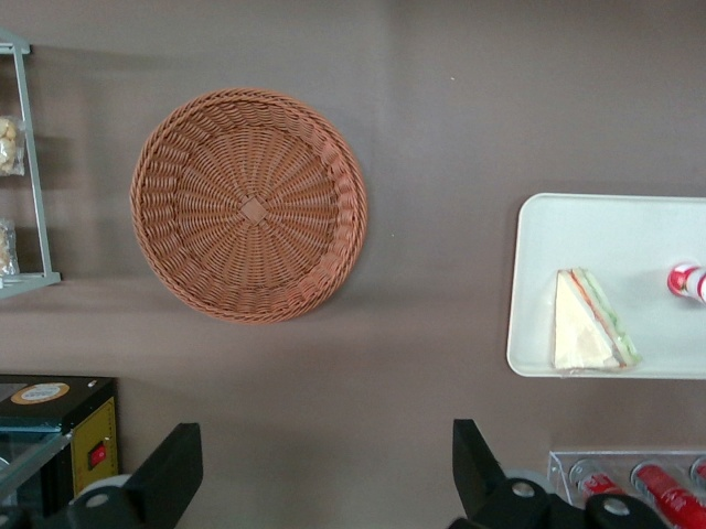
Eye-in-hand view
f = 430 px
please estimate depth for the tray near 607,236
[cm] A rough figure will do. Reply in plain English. I'd say 60 cm.
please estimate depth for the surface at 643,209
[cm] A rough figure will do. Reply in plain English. I'd say 59 cm.
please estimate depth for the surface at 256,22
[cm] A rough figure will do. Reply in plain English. I'd say 55 cm.
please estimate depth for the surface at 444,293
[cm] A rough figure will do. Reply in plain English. I'd say 61 cm.
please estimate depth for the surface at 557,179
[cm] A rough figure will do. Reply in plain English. I'd say 59 cm.
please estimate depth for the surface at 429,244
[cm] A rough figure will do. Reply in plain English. I'd say 60 cm.
